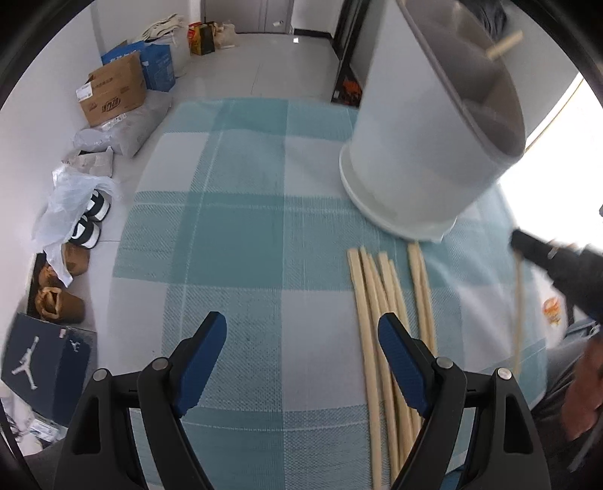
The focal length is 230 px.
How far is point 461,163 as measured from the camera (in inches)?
3.39

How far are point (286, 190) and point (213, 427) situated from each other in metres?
0.17

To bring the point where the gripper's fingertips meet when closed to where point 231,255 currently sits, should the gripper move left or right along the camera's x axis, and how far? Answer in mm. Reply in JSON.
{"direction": "left", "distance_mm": 44}

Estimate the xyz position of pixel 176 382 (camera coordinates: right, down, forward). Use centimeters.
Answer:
(-4.1, 4.1, 6.1)

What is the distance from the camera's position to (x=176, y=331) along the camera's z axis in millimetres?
119

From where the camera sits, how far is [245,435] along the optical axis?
4.00 inches

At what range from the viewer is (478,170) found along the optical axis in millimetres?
85

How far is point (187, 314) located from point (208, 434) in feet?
0.25

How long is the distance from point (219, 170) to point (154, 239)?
0.07 metres

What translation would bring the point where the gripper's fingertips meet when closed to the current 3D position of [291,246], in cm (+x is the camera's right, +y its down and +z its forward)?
(-0.6, -4.2, 2.1)

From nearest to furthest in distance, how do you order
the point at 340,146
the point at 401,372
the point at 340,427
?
the point at 401,372, the point at 340,427, the point at 340,146

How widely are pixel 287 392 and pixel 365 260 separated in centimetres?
9.8

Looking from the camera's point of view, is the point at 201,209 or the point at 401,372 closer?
the point at 401,372

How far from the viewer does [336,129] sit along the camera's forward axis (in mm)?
209

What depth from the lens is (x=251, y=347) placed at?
0.406 ft

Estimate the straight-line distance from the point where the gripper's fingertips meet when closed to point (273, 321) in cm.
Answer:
1.6

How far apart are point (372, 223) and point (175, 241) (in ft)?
0.46

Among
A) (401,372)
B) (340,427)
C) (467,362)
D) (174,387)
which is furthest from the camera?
(467,362)

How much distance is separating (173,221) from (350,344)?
0.14 metres

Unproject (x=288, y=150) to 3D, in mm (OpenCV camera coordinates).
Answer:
(-10, -92, 185)

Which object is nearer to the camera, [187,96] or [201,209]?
[201,209]

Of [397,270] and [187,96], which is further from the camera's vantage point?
[187,96]

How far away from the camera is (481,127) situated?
0.213 feet

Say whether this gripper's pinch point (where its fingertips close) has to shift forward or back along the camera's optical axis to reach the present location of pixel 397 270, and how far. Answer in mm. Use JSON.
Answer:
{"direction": "forward", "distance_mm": 26}

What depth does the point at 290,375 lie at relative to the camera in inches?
4.74

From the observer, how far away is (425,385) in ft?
0.20

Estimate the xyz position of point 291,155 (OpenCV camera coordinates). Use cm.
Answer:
(-0.8, -8.6, 18.3)
